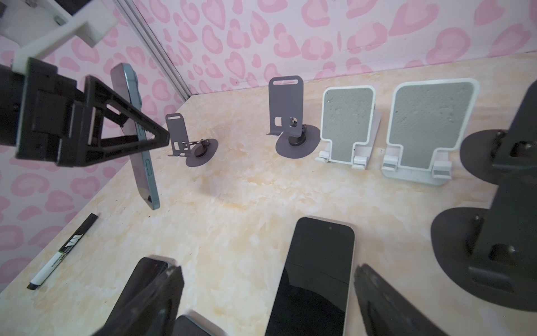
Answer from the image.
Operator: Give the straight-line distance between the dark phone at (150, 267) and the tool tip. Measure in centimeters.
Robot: That's about 27.2 cm.
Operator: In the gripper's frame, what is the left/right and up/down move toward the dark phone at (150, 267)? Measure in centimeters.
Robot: The sideways and vertical offset from the gripper's axis to the dark phone at (150, 267) is 17.7 cm to the left and 16.3 cm down.
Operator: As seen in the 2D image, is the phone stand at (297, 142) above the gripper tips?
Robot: Yes.
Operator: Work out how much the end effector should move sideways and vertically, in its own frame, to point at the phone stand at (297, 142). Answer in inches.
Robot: Go 2.1 in to the right and 1.0 in down.
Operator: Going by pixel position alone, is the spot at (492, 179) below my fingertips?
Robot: No.
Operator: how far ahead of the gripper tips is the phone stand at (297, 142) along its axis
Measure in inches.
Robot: I'd say 10.4 in.
